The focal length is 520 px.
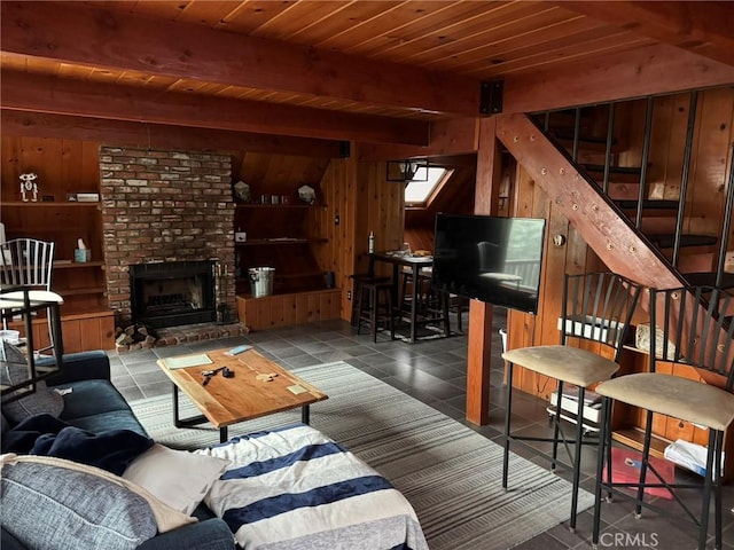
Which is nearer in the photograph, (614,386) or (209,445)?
(614,386)

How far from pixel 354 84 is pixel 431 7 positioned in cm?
81

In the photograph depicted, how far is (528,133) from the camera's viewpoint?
3145mm

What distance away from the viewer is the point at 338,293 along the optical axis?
22.3 feet

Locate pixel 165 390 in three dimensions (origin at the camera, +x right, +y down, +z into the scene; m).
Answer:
(-1.64, 0.94, 4.20)

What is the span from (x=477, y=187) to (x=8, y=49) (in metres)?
2.62

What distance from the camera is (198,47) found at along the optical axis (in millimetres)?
2320

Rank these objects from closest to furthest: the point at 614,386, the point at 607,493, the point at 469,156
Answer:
1. the point at 614,386
2. the point at 607,493
3. the point at 469,156

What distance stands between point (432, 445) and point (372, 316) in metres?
2.64

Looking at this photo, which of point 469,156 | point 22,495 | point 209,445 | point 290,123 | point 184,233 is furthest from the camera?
point 469,156

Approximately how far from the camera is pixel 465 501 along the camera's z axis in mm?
2697

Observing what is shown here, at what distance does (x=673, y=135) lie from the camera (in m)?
3.54

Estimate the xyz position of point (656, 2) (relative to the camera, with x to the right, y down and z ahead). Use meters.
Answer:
(0.85, -0.80, 1.52)

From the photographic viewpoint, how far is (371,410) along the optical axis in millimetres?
3834

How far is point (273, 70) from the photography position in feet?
8.23

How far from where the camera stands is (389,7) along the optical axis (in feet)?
6.65

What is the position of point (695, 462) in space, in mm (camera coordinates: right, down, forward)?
(1824, 1041, 2859)

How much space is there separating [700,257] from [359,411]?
100 inches

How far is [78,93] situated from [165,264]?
2732 millimetres

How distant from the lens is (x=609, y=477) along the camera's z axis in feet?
8.62

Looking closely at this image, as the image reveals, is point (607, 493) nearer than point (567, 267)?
Yes

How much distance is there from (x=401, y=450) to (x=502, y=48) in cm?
238

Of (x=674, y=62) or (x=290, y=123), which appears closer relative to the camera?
(x=674, y=62)
